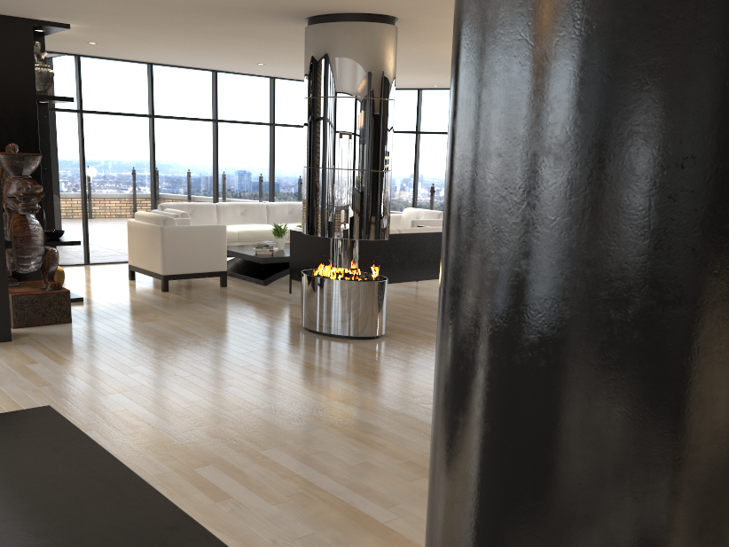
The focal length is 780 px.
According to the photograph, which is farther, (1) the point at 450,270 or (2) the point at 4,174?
(2) the point at 4,174

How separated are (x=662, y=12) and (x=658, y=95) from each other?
0.17m

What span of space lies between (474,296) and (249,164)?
10.7 metres

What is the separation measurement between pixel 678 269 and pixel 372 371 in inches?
168

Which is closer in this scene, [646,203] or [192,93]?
[646,203]

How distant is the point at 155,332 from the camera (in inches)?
277

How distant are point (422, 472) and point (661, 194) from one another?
2.59 metres

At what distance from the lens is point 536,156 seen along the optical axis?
1818mm

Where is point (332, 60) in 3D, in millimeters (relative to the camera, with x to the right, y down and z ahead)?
(-266, -1766, 6716)

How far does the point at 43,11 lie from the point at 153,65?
4.03m

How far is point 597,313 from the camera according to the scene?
1.81 m

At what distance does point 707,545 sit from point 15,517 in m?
1.62

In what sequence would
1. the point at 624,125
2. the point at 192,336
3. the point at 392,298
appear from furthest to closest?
the point at 392,298, the point at 192,336, the point at 624,125

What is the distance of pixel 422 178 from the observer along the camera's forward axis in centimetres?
1343

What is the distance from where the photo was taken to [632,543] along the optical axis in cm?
188

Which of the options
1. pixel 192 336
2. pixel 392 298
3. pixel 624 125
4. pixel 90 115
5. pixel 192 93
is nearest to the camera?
pixel 624 125

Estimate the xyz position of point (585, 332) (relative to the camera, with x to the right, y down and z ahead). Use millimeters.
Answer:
(521, 138, 1822)

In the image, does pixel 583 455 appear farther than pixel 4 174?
No

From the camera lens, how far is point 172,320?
753cm

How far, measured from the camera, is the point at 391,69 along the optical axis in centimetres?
671

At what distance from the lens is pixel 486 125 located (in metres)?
1.89

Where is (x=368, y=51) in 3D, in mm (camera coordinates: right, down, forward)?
(37, -1813, 6611)

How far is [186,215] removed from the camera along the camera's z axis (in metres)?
10.8
